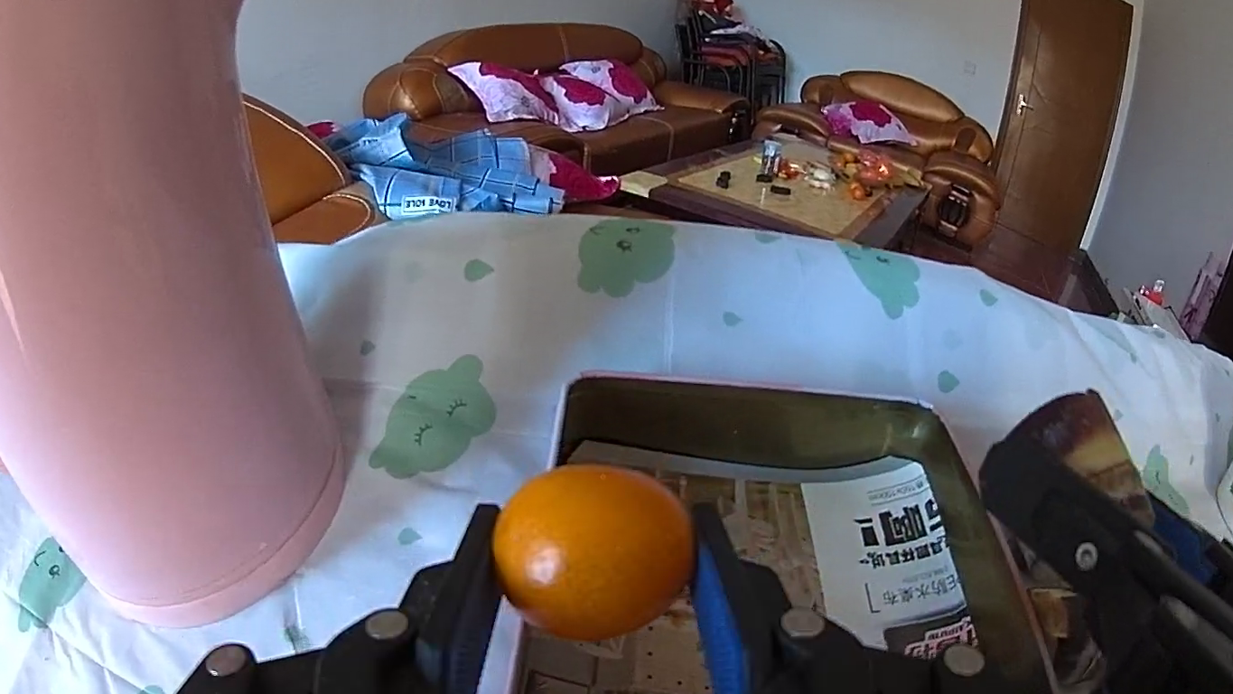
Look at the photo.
If the photo were flipped upside down, which of the orange at (593, 546) or the tall pink kettle at (211, 440) would end up nearer the top edge?
The orange
Which direction should the tall pink kettle at (211, 440) be nudged, left or right, to bring it sideways toward the orange at (593, 546) in the picture?
Right
Which direction, right or left from the camera's perspective, does the orange at (593, 546) travel if someone pushes it directly away from the tall pink kettle at (211, 440)?
Right
If the camera were focused on the orange at (593, 546), would switching to the tall pink kettle at (211, 440) mean focusing nearer?
No
First claim: the orange at (593, 546) is closer to the camera than the tall pink kettle at (211, 440). Second claim: the tall pink kettle at (211, 440) is closer to the camera than the orange at (593, 546). Which should be accepted, the first claim or the second claim?
The first claim
